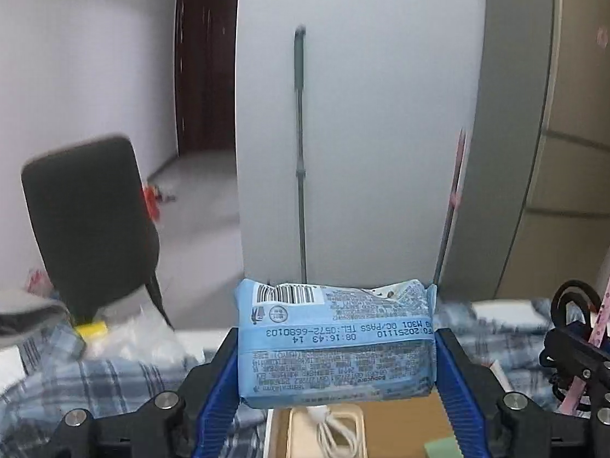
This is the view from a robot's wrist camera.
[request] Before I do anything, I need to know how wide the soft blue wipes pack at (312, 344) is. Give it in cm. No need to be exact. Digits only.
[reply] 4
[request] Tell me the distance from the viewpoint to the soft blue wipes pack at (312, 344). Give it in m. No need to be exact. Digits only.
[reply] 0.10
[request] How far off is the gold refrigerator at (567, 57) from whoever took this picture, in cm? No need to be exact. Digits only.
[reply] 69
